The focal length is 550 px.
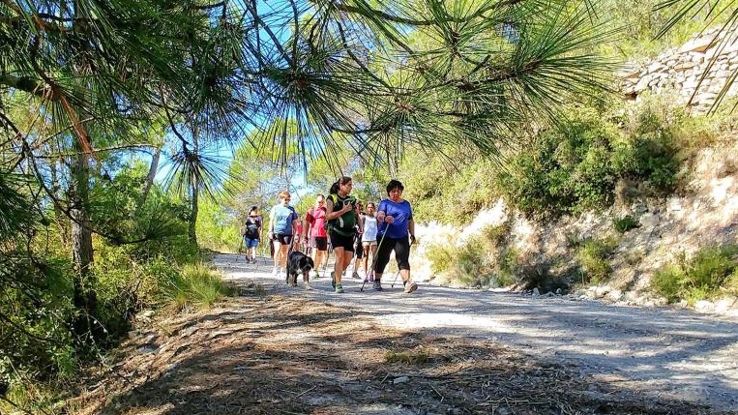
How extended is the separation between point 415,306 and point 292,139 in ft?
12.5

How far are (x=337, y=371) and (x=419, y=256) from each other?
10668 mm

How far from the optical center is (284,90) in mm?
2705

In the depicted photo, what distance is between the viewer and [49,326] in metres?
5.18

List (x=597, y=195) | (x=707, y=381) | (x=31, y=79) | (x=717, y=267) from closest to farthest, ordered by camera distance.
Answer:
(x=31, y=79) < (x=707, y=381) < (x=717, y=267) < (x=597, y=195)

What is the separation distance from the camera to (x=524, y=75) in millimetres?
2721

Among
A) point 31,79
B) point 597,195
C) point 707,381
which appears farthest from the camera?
point 597,195

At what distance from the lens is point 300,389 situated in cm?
337

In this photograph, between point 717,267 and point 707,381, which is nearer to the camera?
point 707,381

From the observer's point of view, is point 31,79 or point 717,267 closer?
point 31,79

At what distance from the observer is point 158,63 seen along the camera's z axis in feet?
8.40

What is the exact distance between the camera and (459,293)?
28.2 feet

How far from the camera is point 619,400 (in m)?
2.92

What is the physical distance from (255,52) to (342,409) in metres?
1.95

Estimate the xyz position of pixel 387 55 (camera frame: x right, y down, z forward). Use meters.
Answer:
(0.10, -0.82, 2.96)

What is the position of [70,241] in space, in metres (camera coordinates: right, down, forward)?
(-3.45, 0.39, 6.21)

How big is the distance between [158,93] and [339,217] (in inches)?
177

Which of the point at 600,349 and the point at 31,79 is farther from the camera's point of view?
the point at 600,349

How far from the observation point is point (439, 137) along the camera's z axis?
2882 millimetres

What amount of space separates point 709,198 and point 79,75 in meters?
9.26

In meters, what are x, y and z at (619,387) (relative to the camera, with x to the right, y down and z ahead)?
(1.40, 1.00, 3.14)

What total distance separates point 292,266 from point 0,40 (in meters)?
6.02

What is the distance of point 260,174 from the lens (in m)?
4.07
